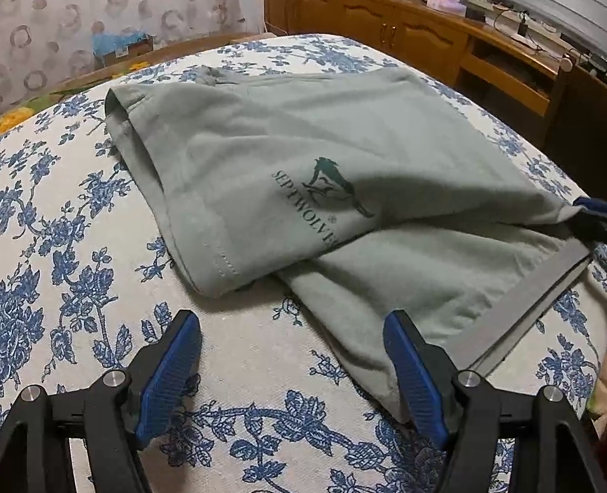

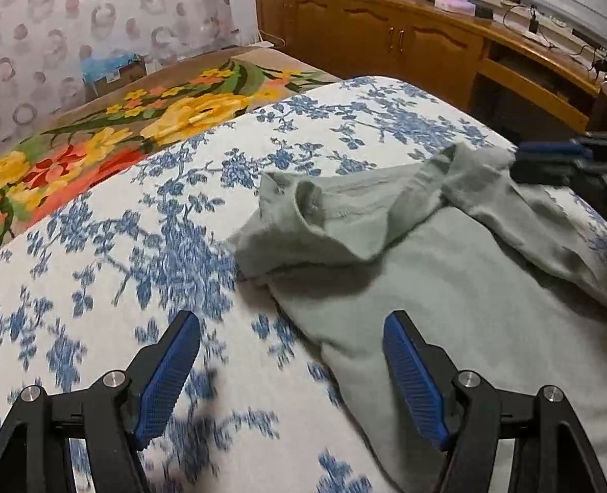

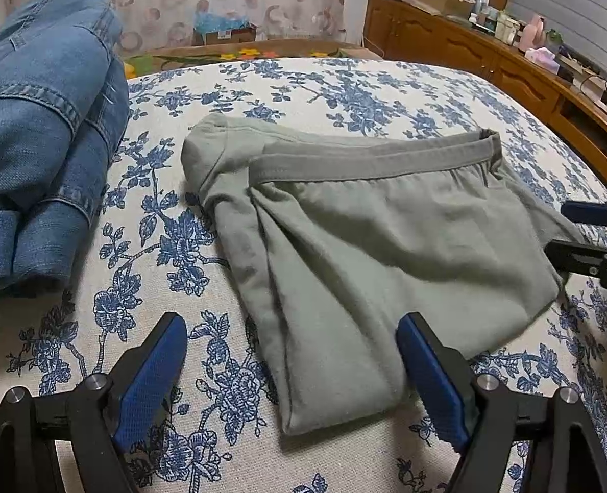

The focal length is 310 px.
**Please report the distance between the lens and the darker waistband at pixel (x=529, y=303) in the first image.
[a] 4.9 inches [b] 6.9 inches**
a

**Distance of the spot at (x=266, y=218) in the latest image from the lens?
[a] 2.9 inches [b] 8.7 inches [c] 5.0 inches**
c

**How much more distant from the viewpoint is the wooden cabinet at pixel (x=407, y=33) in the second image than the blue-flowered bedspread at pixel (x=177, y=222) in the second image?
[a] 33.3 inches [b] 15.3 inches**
a

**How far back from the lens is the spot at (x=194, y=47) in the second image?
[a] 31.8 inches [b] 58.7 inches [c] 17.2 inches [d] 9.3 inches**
b

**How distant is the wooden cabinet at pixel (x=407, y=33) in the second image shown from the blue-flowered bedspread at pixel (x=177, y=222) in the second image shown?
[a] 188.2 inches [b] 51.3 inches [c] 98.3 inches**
b

